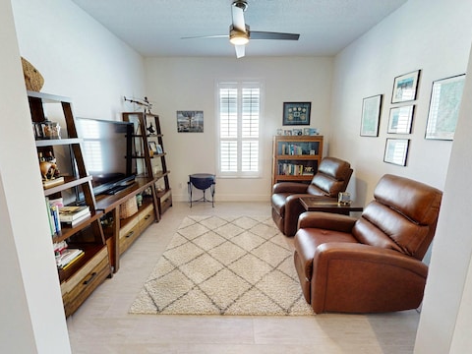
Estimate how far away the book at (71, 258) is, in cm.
184.6
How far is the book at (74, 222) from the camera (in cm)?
185.5
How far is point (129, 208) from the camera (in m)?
2.91
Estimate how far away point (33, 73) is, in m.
1.62
